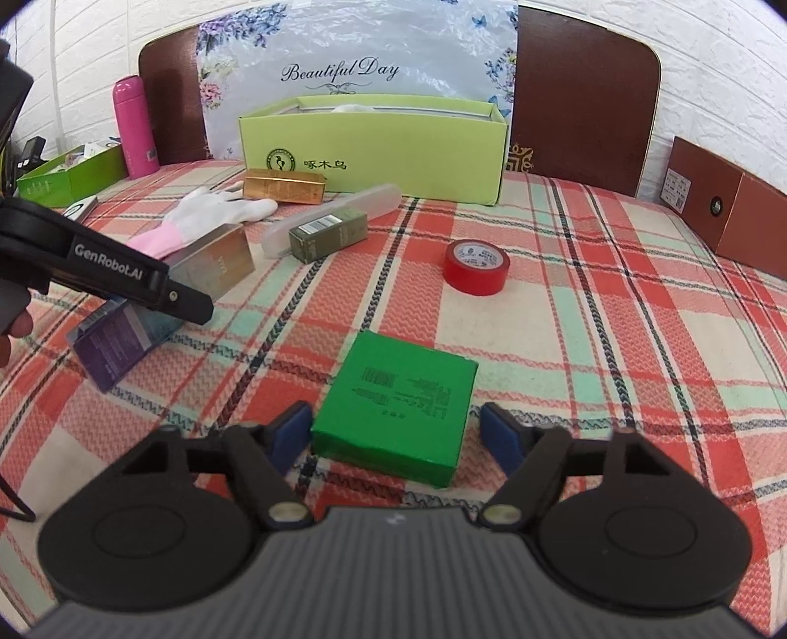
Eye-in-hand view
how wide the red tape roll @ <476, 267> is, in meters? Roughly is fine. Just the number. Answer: 0.04
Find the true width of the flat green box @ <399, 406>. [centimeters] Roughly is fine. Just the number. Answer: 5
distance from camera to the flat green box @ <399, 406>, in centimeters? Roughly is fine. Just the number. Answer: 14
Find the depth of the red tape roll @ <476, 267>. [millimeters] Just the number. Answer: 238
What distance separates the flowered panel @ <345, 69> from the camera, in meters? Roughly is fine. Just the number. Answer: 0.42
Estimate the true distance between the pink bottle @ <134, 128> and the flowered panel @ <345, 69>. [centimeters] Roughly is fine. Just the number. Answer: 39
